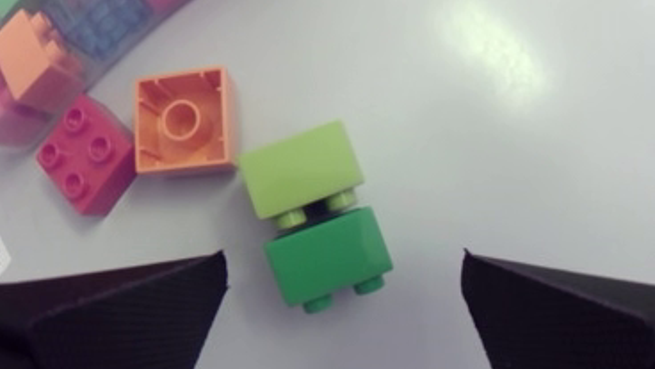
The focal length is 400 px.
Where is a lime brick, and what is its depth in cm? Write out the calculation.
Location: (303, 166)
Edge pixels: (248, 189), (354, 151)
Apparent span = √((354 - 248)² + (189 - 151)²) = 113 px
Actual span ≈ 3.1 cm
Distance = focal length · actual span / apparent span = 400 · 3.1 / 113 = 11.0 cm
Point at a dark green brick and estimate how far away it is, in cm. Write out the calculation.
Location: (330, 255)
Edge pixels: (277, 279), (383, 239)
Apparent span = √((383 - 277)² + (279 - 239)²) = 113 px
Actual span ≈ 3.1 cm
Distance = focal length · actual span / apparent span = 400 · 3.1 / 113 = 11.0 cm
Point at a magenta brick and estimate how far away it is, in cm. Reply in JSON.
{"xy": [86, 152], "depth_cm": 11.9}
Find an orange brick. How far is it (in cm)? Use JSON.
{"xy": [184, 122], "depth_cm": 12.6}
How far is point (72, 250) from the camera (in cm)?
13.2
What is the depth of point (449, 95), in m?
0.15
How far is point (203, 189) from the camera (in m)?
0.14
